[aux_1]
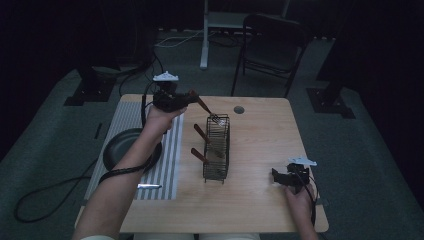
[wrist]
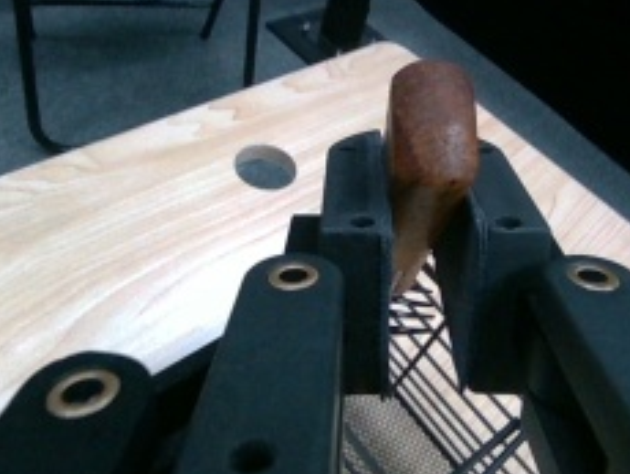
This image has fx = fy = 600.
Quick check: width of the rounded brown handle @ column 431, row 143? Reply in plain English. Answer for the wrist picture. About 1.2 cm, judging by the image.
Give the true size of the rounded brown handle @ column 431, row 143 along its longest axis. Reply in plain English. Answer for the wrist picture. Somewhere around 3.2 cm.
